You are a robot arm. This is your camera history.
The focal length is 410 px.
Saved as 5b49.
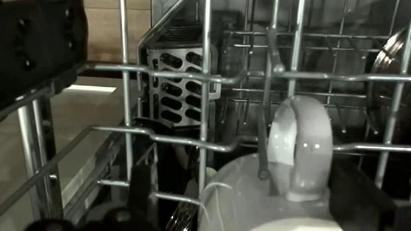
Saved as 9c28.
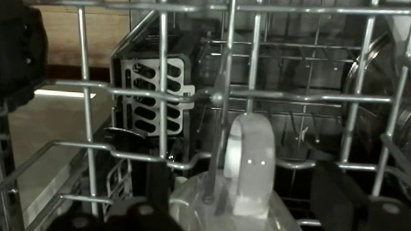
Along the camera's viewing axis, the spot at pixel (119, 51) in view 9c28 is 45 centimeters out.
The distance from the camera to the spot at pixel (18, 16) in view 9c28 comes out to 21 centimeters.
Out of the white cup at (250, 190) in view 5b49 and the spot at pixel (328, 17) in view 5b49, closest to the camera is the white cup at (250, 190) in view 5b49.
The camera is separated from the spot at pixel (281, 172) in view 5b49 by 19 centimeters.
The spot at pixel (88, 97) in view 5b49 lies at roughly 69 centimeters from the camera.
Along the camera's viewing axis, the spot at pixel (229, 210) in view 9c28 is 19 centimeters out.
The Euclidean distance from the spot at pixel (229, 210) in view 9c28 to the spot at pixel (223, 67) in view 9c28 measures 9 centimeters.
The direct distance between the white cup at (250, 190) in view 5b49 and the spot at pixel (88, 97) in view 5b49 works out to 53 centimeters.
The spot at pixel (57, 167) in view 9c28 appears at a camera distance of 47 centimeters.
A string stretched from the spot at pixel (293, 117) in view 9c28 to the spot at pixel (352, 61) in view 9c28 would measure 11 centimeters.
